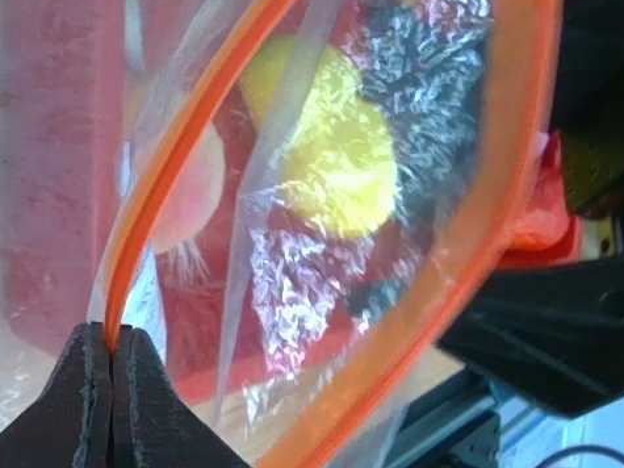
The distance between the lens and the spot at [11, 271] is 31.9 cm.
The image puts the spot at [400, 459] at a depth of 64.0 cm.
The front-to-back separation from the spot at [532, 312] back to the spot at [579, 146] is 5.6 cm.
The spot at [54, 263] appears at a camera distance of 32.5 cm.
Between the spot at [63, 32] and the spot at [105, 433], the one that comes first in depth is the spot at [105, 433].
